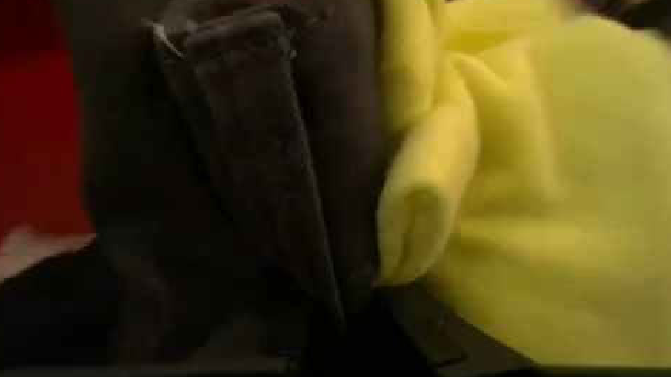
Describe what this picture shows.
A blurry close-up shows a dark garment with a stitched strip of fabric next to a bunched bright yellow cloth, with something red at the left edge.
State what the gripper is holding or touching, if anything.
The gripper's dark jaws at the bottom edge seem to be up against bunched fabric, but it's too dim to tell whether they grip it.
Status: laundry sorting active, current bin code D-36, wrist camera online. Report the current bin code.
D-36
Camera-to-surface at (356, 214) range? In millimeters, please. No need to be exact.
85 mm
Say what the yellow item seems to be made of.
It seems to be made of soft, fleecy fabric.
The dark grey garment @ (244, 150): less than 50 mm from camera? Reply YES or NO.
NO
